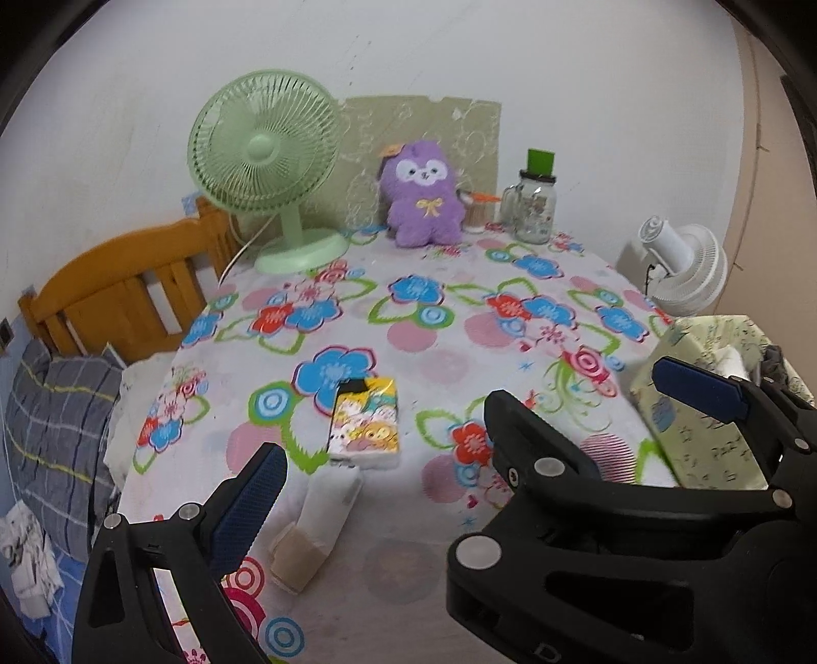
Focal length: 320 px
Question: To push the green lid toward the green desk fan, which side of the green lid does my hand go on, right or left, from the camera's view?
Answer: Right

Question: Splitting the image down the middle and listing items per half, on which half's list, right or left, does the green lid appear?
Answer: Right

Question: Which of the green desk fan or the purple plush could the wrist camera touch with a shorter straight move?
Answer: The green desk fan

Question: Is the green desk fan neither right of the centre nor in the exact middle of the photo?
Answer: Yes

